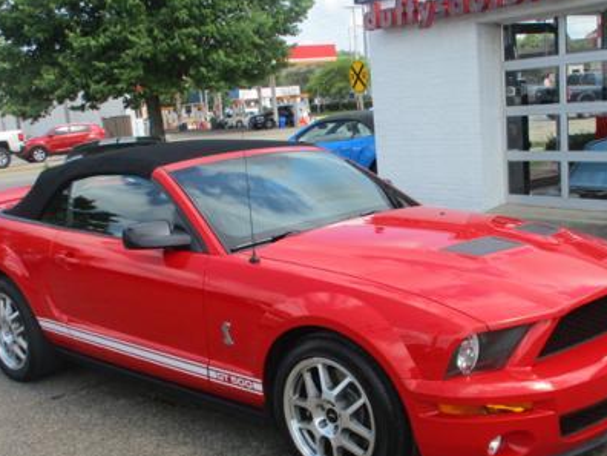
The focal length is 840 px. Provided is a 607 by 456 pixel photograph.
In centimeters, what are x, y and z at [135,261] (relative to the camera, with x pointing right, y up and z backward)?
(-88, -18, -443)

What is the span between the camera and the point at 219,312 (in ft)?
12.9

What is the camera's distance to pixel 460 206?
11.3 meters

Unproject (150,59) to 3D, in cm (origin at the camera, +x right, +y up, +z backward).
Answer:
(-323, 356, -1816)

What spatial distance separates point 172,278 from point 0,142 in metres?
34.7

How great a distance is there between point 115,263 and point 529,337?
2.33 m

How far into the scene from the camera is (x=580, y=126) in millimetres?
10214

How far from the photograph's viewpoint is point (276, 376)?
3748mm

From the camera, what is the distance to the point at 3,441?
15.1 feet

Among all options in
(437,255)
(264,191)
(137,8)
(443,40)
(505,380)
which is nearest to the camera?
(505,380)

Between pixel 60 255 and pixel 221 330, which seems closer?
pixel 221 330

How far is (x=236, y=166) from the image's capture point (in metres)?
4.69

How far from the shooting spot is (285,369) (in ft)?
12.1

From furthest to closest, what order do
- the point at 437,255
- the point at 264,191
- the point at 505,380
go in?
the point at 264,191 → the point at 437,255 → the point at 505,380

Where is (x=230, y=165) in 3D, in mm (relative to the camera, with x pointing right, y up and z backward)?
(-402, 345, -4689)

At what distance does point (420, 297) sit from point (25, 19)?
16.1m

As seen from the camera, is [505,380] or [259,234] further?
[259,234]

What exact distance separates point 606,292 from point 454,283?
2.15ft

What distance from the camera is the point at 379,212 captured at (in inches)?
185

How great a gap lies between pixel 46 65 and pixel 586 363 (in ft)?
55.1

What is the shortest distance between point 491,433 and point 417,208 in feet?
6.62

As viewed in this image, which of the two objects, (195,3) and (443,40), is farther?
(195,3)

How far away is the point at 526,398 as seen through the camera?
311 centimetres
